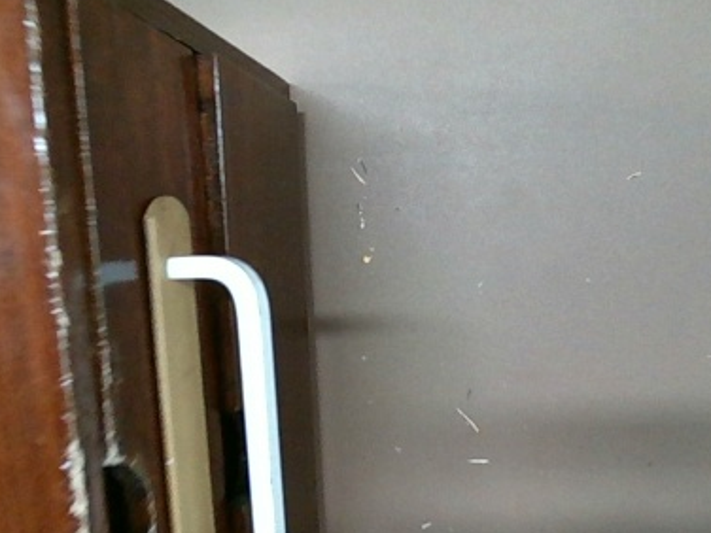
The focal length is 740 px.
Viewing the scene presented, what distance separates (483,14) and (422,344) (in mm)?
171

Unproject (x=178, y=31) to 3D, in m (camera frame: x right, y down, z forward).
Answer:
(-0.062, -0.082, 0.268)

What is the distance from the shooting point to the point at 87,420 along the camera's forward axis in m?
0.205

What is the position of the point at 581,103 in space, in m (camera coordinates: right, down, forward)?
(0.112, -0.080, 0.369)

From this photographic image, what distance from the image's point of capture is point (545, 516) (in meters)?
0.376

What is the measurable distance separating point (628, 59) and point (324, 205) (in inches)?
6.65

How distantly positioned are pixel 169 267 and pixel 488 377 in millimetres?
200

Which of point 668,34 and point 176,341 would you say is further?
point 668,34

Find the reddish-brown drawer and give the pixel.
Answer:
[191, 354]

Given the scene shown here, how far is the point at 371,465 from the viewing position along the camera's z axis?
39.8 cm

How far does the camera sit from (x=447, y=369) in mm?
387

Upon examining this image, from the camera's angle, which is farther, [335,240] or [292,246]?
[335,240]

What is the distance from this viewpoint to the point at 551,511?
0.376 m

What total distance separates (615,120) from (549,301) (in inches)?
3.74

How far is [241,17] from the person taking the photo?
409 millimetres

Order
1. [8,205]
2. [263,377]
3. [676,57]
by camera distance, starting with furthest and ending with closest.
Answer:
[676,57]
[263,377]
[8,205]

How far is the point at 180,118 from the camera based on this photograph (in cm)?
26.6

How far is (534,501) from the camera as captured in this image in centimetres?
37.8
